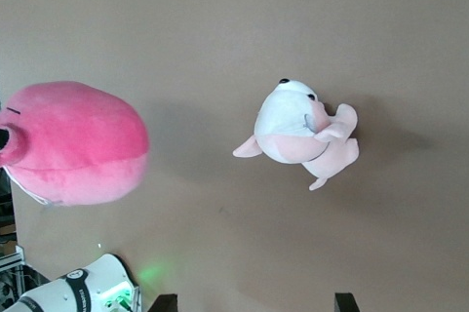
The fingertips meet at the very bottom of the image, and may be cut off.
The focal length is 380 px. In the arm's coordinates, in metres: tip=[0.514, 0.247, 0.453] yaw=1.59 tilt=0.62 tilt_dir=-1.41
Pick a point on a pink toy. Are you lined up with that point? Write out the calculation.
Pink toy: pixel (295, 132)
Where the gripper would land, going straight down: (455, 158)
Error right in the picture: about -0.162 m
Error up in the picture: about 0.044 m
Picture right, in the arm's axes = (cos(yaw), sin(yaw)) = (cos(1.59), sin(1.59)) = (-0.019, 1.000)
Picture up, in the arm's axes = (-sin(yaw), cos(yaw)) = (-1.000, -0.019)
Move = error right * picture right + error up * picture up = -0.162 * (-0.019, 1.000) + 0.044 * (-1.000, -0.019) = (-0.041, -0.163) m
New position = tip + move = (0.514, 0.247) + (-0.041, -0.163) = (0.473, 0.084) m
Length of the move = sqrt((-0.041)^2 + (-0.163)^2) = 0.168 m
Lined up (within 0.02 m)? 0.168 >= 0.02, so no
